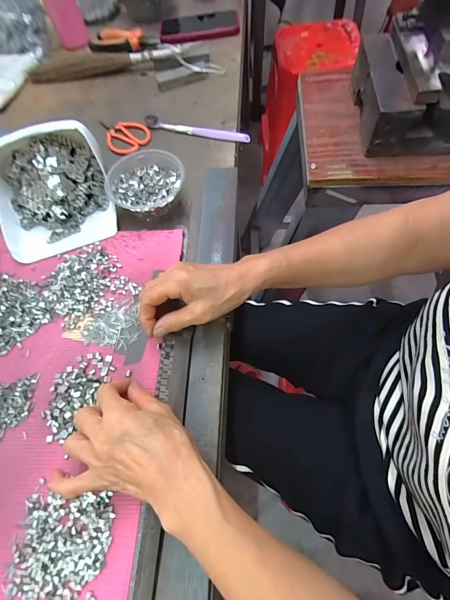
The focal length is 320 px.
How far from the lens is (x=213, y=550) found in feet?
0.775

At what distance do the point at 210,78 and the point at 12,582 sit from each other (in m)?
0.753

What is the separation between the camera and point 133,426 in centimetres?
26.6

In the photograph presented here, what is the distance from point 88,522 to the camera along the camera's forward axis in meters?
0.299

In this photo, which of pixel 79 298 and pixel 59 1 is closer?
pixel 79 298

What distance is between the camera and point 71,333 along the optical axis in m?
0.387

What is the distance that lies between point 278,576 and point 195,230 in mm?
380

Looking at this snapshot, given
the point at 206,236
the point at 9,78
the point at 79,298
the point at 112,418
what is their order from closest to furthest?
1. the point at 112,418
2. the point at 79,298
3. the point at 206,236
4. the point at 9,78

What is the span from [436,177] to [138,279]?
19.03 inches

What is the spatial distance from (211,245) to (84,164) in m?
0.221

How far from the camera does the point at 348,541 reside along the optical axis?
1.328 feet

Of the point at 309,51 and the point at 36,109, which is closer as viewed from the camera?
the point at 36,109

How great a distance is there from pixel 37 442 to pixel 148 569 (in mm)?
166

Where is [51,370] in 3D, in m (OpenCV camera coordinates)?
(-0.200, 0.082, 0.370)

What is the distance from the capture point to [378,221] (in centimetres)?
36.2

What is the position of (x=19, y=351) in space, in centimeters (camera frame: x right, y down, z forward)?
(-24.5, 6.2, 38.3)

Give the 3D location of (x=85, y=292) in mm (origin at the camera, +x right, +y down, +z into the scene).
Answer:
(-176, -9, 404)

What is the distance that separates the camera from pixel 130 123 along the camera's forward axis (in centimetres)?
55.4

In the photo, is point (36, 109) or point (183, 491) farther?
point (36, 109)

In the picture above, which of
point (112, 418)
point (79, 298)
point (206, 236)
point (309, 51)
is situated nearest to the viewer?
point (112, 418)

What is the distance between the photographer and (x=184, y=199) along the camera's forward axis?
18.75 inches

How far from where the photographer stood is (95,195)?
464 mm

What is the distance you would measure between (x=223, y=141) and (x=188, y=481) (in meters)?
0.487
